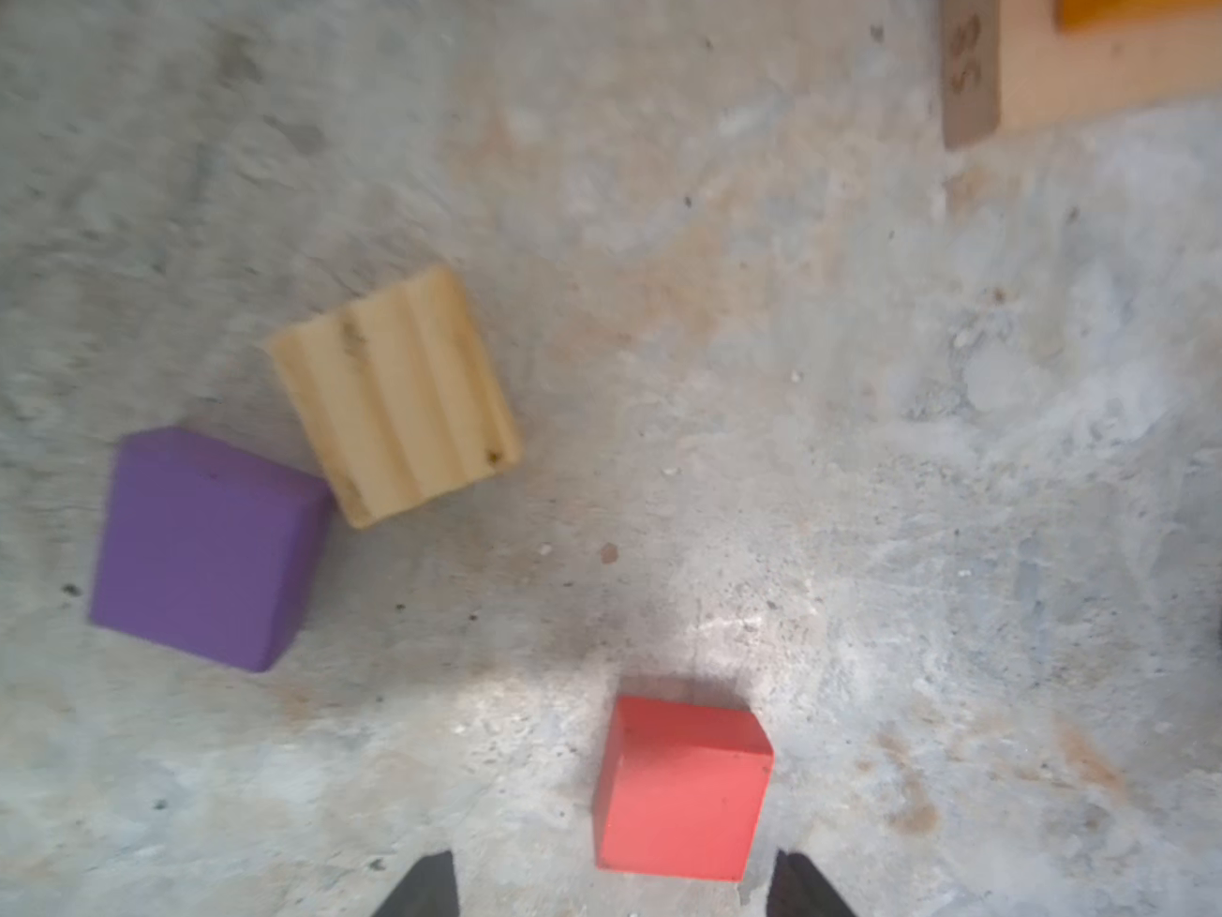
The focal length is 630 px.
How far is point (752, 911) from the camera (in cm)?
15.0
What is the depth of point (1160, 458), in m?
0.128
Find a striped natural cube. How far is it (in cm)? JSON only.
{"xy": [386, 374], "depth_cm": 9.7}
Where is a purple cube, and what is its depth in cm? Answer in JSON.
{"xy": [217, 518], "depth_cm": 10.0}
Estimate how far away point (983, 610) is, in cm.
13.4
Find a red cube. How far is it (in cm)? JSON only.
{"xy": [686, 760], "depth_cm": 11.9}
